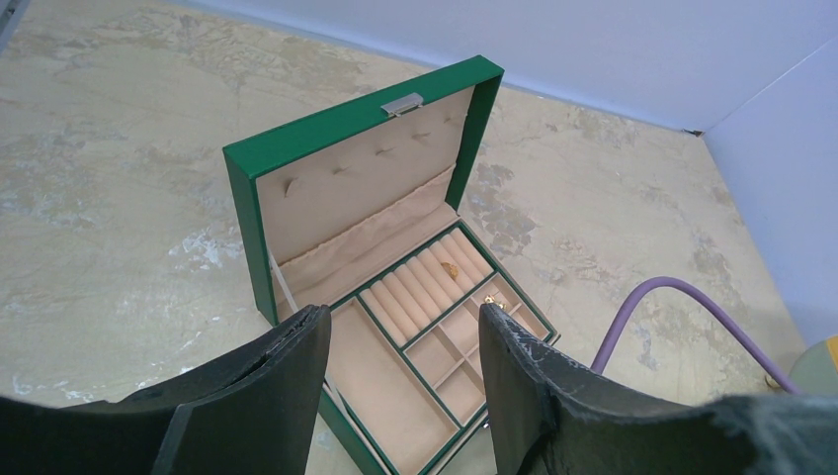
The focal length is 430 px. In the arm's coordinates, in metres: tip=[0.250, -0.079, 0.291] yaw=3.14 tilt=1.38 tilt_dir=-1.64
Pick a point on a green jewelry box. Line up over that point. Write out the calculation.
Green jewelry box: pixel (347, 178)
Going straight down, the gripper lands at: (307, 423)
Error right in the picture ≈ -0.010 m, ignoring height (the point only appears right of the landing spot because of the viewpoint)
Error up in the picture ≈ 0.146 m
Picture right, in the arm's axes = (cos(yaw), sin(yaw)) = (cos(3.14), sin(3.14)) = (-1.000, 0.002)
Picture up, in the arm's axes = (-sin(yaw), cos(yaw)) = (-0.002, -1.000)
Move = error right · picture right + error up · picture up = -0.010 · (-1.000, 0.002) + 0.146 · (-0.002, -1.000) = (0.010, -0.146) m
Goal = tip + move = (0.250, -0.079) + (0.010, -0.146) = (0.260, -0.225) m
Length of the move = √(0.010² + (-0.146)²) = 0.146 m
Already lined up (within 0.02 m)? 0.146 ≥ 0.02, so no
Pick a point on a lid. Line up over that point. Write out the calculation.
Lid: pixel (382, 142)
Going straight down, the gripper lands at: (307, 423)
Error right in the picture ≈ 0.011 m
Error up in the picture ≈ 0.172 m
Picture right, in the arm's axes = (cos(yaw), sin(yaw)) = (cos(3.14), sin(3.14)) = (-1.000, 0.002)
Picture up, in the arm's axes = (-sin(yaw), cos(yaw)) = (-0.002, -1.000)
Move = error right · picture right + error up · picture up = 0.011 · (-1.000, 0.002) + 0.172 · (-0.002, -1.000) = (-0.011, -0.172) m
Goal = tip + move = (0.250, -0.079) + (-0.011, -0.172) = (0.239, -0.251) m
Length of the move = √((-0.011)² + (-0.172)²) = 0.172 m
Already lined up (within 0.02 m)? 0.172 ≥ 0.02, so no
